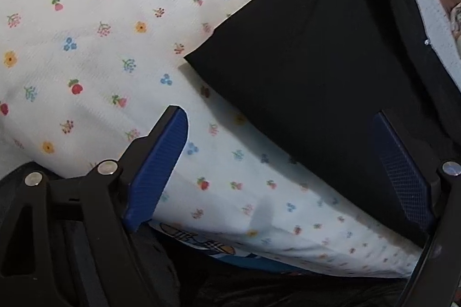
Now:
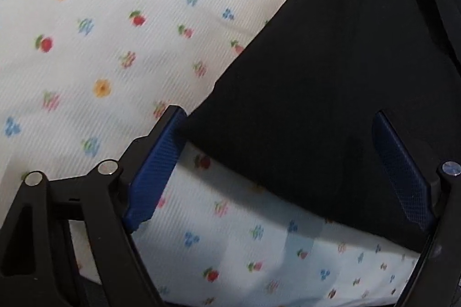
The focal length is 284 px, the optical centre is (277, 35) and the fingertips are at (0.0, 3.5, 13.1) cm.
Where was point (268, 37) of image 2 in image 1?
[249, 13]
